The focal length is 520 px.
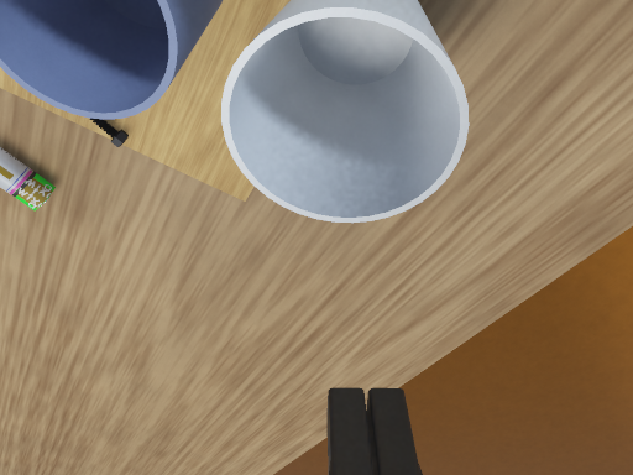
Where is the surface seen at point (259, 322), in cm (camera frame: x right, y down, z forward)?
(-4.9, 7.3, 44.3)

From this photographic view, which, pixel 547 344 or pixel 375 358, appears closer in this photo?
pixel 375 358

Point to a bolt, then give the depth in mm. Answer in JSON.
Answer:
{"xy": [110, 130], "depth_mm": 310}

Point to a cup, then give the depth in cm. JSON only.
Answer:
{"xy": [346, 109], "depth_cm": 26.2}

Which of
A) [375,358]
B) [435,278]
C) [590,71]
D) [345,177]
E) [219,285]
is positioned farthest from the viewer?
[375,358]

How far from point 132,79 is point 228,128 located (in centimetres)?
6.3

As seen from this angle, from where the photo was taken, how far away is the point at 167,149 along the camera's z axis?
1.058 feet

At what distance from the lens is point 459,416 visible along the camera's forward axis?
7.892ft

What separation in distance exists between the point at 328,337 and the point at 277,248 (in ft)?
0.37

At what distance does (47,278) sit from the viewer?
0.43m

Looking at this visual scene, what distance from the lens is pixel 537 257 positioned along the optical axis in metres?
0.35

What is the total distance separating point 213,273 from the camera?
0.41 meters

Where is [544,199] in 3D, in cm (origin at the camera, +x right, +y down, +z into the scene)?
(14.1, -2.3, 31.9)

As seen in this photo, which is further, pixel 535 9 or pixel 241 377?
pixel 241 377

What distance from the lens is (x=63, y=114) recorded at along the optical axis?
12.31 inches

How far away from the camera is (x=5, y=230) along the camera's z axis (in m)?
0.40

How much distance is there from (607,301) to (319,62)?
180.3cm

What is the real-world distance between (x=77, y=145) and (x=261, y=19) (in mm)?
152

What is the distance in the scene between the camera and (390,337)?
0.44 meters
